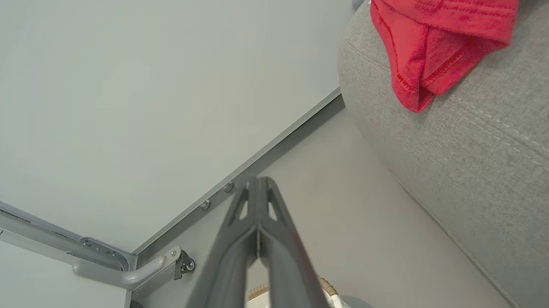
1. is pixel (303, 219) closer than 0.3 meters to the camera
No.
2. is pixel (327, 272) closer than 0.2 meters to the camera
No.
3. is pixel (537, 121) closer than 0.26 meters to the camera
Yes.
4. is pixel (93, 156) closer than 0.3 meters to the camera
No.
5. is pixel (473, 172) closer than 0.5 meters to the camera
Yes.
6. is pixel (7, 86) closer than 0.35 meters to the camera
No.
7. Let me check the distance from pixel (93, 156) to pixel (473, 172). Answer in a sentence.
The segment joining pixel (93, 156) and pixel (473, 172) has a length of 0.73 meters.
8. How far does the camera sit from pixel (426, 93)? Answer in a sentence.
The estimated depth of pixel (426, 93) from the camera is 0.23 meters.
